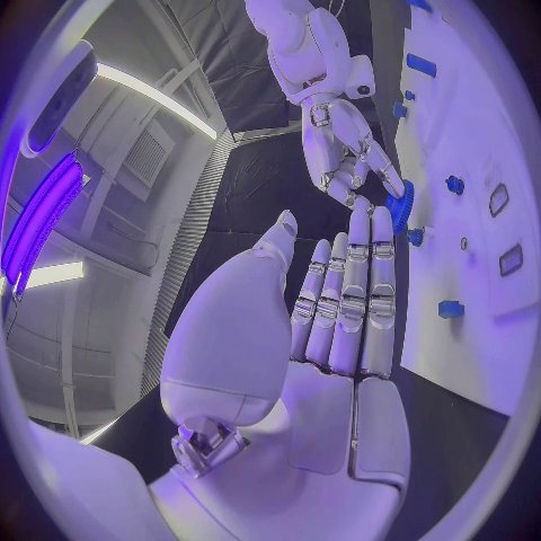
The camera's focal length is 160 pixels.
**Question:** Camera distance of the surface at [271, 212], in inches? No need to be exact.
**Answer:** 37

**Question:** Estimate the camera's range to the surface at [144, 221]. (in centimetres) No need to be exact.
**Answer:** 183

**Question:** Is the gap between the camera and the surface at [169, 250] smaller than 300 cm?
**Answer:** Yes.

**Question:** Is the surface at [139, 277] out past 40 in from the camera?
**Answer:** Yes.

